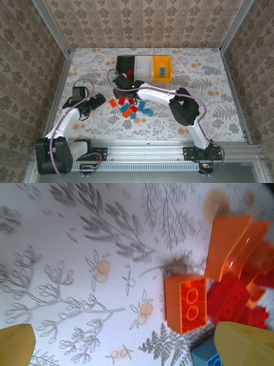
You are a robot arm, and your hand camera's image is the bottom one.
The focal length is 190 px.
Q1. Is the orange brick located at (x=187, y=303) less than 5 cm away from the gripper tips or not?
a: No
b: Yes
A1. a

